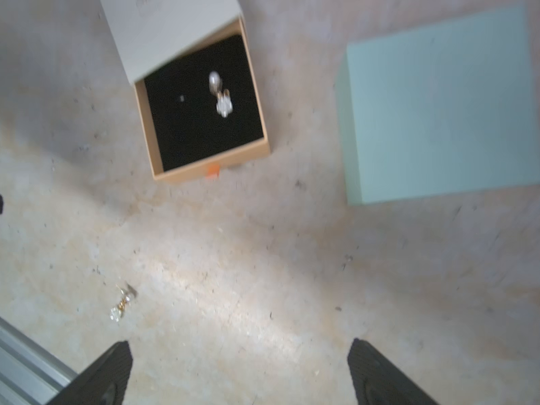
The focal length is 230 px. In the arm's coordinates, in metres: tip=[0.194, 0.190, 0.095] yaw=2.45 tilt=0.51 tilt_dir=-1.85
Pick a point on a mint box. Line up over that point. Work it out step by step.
Mint box: pixel (441, 106)
Where the gripper would land: (268, 282)
Error right in the image ~ 0.101 m
Error up in the image ~ 0.110 m
Image right, in the arm's axes = (cos(yaw), sin(yaw)) = (cos(2.45), sin(2.45)) = (-0.770, 0.638)
Image up, in the arm's axes = (-sin(yaw), cos(yaw)) = (-0.638, -0.770)
Move = error right * image right + error up * image up = 0.101 * (-0.770, 0.638) + 0.110 * (-0.638, -0.770) = (-0.148, -0.020) m
Target = tip + move = (0.194, 0.190) + (-0.148, -0.020) = (0.046, 0.170) m
Distance to move = sqrt((-0.148)**2 + (-0.020)**2) = 0.149 m
Lined up before moving (within 0.02 m)? 0.149 >= 0.02, so no
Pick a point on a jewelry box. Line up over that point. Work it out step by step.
Jewelry box: pixel (167, 35)
Where the gripper would land: (268, 282)
Error right in the image ~ -0.068 m
Error up in the image ~ 0.171 m
Image right, in the arm's axes = (cos(yaw), sin(yaw)) = (cos(2.45), sin(2.45)) = (-0.770, 0.638)
Image up, in the arm's axes = (-sin(yaw), cos(yaw)) = (-0.638, -0.770)
Move = error right * image right + error up * image up = -0.068 * (-0.770, 0.638) + 0.171 * (-0.638, -0.770) = (-0.057, -0.175) m
Target = tip + move = (0.194, 0.190) + (-0.057, -0.175) = (0.137, 0.015) m
Distance to move = sqrt((-0.057)**2 + (-0.175)**2) = 0.184 m
Lined up before moving (within 0.02 m)? 0.184 >= 0.02, so no
